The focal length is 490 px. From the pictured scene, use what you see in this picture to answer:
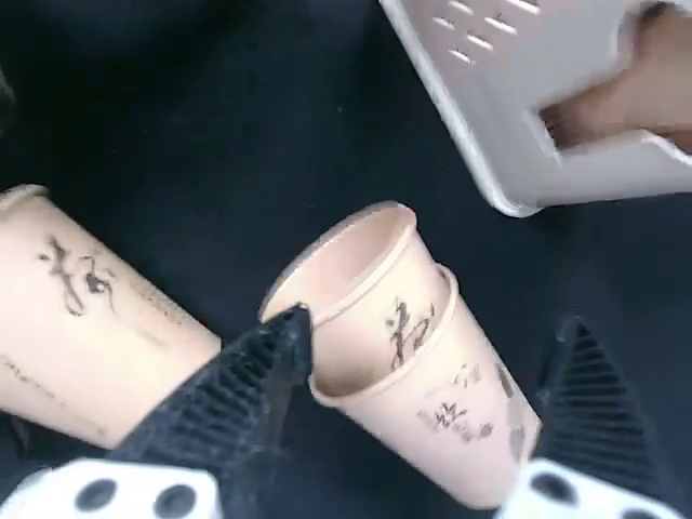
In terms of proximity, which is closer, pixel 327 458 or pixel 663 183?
pixel 663 183

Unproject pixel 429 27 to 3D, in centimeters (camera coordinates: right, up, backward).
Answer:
(4.0, 10.1, -21.9)

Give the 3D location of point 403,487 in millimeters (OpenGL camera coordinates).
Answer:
(32, -119, -251)

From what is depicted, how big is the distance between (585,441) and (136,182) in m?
0.191

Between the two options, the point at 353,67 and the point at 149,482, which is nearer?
the point at 149,482

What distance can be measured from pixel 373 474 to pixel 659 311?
0.203 m

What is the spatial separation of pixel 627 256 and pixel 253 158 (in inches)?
8.96

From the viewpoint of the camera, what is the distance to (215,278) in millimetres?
219

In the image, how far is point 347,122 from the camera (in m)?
0.236

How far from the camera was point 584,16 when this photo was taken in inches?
6.02

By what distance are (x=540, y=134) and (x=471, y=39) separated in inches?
1.88

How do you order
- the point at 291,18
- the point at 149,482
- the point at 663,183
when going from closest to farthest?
1. the point at 149,482
2. the point at 663,183
3. the point at 291,18

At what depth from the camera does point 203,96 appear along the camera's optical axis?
8.57 inches

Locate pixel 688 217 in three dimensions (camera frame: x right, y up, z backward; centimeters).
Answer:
(21.5, 2.2, -30.4)

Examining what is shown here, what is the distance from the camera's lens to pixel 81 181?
0.673 ft

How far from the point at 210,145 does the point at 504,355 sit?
0.604 feet

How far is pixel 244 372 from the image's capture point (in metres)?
0.107

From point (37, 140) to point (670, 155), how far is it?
23.3cm

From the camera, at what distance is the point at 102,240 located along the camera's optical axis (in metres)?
0.207

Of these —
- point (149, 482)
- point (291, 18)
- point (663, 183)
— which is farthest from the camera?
point (291, 18)

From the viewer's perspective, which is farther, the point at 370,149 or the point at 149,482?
the point at 370,149

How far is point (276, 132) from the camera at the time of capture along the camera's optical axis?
226 mm

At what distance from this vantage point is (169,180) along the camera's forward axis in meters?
0.214
